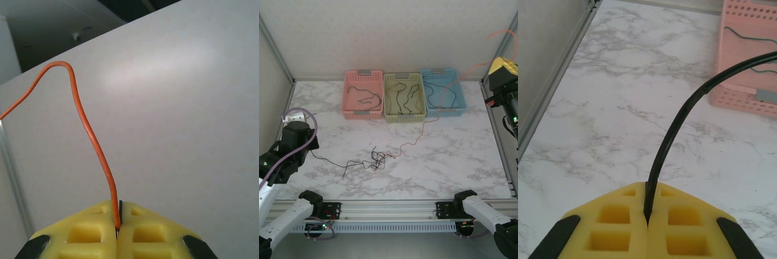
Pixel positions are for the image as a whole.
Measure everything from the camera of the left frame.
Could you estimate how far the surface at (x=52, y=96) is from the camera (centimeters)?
Approximately 77.8 centimeters
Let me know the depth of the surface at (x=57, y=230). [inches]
Approximately 2.7 inches
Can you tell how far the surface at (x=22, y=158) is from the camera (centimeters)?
Approximately 90.9 centimeters
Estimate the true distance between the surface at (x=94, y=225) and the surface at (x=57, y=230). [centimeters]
Approximately 1.3 centimeters
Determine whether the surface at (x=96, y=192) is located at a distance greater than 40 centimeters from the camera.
Yes
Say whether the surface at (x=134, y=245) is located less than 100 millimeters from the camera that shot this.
Yes
